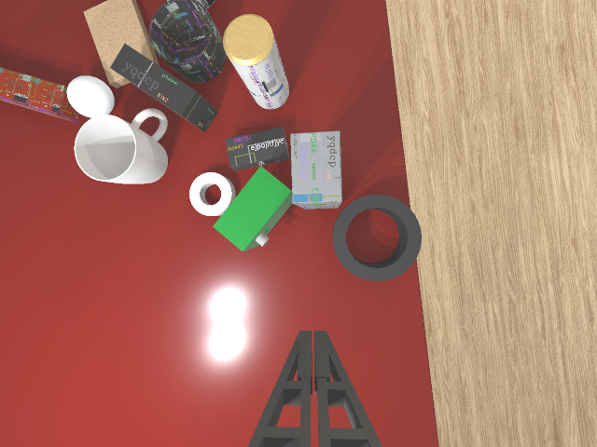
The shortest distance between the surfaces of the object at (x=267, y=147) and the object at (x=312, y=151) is 0.8 in.
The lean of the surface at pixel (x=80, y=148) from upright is 2 deg.
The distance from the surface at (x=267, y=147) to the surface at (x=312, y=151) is 5.9 in.
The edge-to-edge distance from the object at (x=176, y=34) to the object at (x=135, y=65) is 0.4 in.
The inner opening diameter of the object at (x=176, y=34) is 3.2 in.
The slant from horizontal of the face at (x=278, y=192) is 0 deg.
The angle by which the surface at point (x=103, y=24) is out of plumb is 90 deg.
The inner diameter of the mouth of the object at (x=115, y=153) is 3.1 in.
